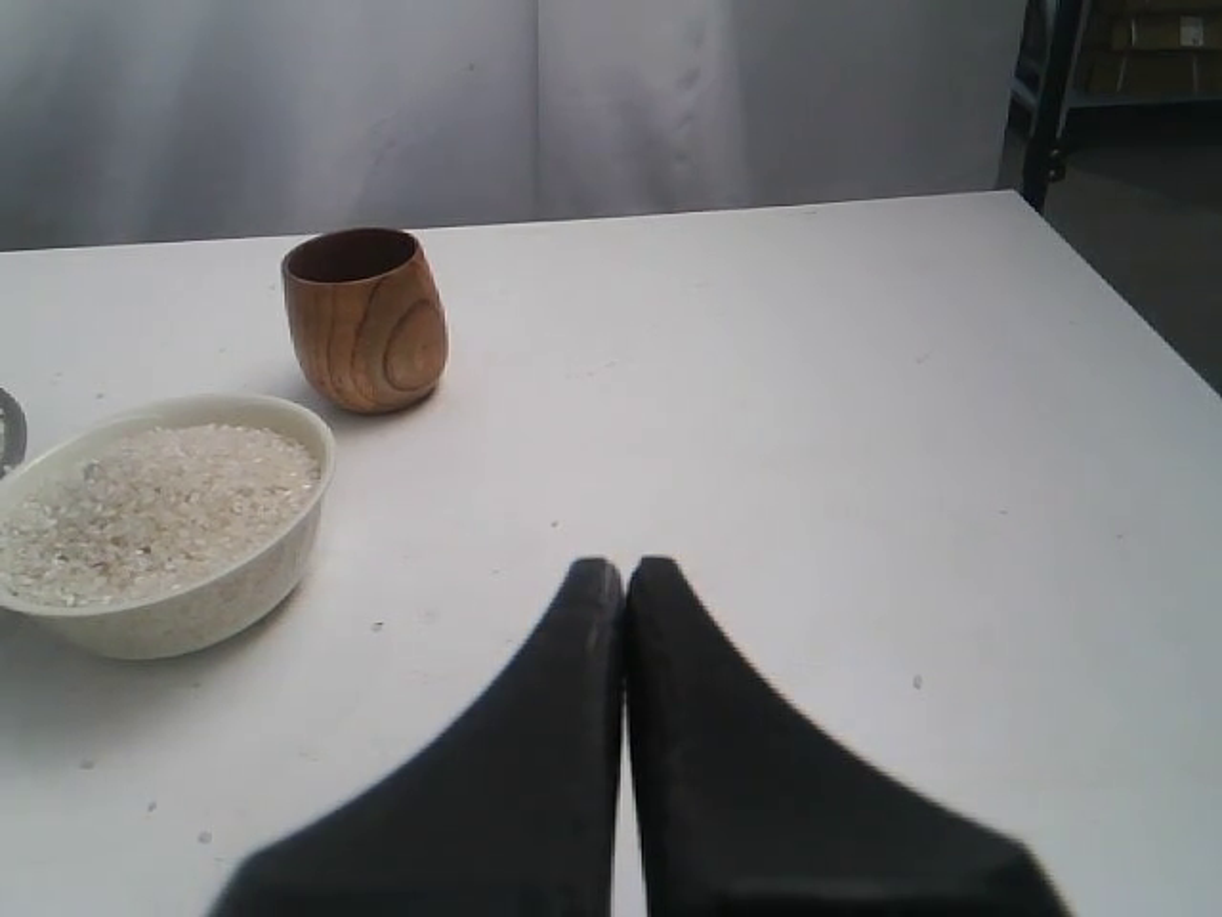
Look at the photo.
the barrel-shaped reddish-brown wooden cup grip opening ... 7 centimeters.
